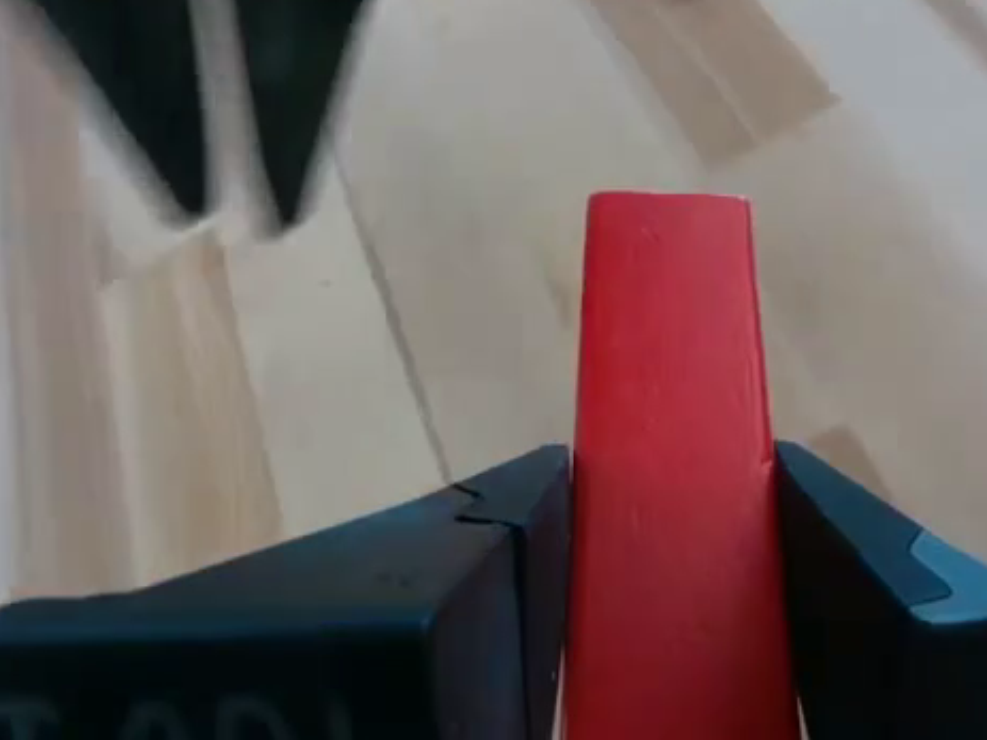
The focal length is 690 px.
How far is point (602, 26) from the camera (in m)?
0.199
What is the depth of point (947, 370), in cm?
14.2
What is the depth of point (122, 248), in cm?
21.5
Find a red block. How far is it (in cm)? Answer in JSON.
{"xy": [678, 640], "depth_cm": 8.3}
